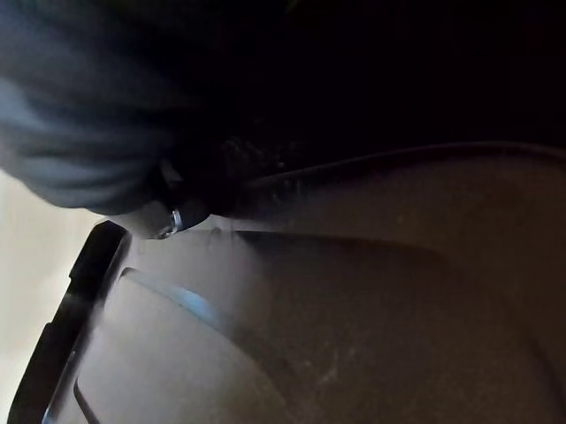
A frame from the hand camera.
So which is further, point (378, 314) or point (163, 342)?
Point (163, 342)
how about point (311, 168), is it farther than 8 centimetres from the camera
Yep
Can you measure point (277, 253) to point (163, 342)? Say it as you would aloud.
Seven centimetres
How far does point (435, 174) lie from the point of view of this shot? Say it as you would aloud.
Eight centimetres
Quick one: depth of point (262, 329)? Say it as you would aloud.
Eleven centimetres
